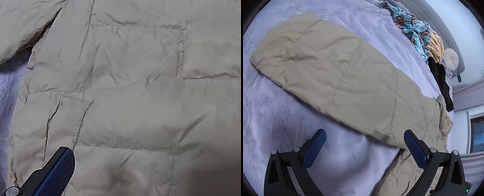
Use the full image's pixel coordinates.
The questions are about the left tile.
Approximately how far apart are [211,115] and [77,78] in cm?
15.7

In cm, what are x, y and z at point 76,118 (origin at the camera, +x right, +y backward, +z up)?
(-5.1, -22.8, -2.3)

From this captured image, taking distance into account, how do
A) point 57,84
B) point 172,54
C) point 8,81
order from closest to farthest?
1. point 172,54
2. point 57,84
3. point 8,81

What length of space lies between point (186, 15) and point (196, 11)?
1.1cm

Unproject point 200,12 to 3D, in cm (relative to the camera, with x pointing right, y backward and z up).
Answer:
(8.4, -19.1, 9.3)

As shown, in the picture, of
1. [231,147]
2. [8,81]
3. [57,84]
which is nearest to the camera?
[231,147]

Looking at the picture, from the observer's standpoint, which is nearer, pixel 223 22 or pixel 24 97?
pixel 223 22

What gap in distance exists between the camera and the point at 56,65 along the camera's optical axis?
25.4cm

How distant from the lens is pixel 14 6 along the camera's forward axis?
294mm

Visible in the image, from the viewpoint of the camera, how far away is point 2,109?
31.2 cm

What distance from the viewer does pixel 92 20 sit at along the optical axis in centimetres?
23.2

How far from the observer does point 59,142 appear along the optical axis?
0.759 feet

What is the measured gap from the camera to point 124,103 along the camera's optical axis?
0.664 feet

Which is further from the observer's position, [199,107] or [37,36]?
[37,36]

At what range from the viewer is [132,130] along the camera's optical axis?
19.4 centimetres

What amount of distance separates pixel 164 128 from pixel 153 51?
0.278 feet

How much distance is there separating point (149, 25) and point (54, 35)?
0.129 meters

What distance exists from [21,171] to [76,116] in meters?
0.117

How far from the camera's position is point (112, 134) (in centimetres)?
20.4

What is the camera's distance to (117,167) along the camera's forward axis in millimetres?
198

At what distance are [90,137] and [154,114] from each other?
3.01 inches

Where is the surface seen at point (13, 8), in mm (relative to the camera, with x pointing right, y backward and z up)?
(-198, -295, 152)

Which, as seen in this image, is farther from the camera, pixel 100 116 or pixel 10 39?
pixel 10 39
